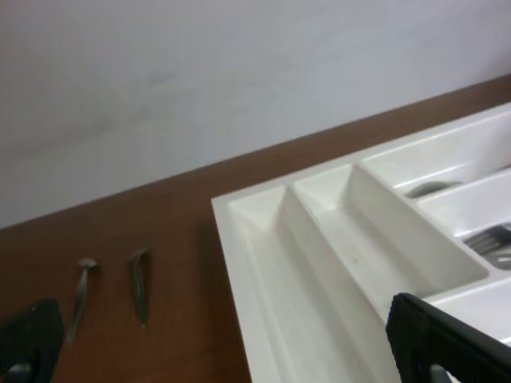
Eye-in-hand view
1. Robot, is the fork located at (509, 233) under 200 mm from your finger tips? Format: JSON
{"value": false}
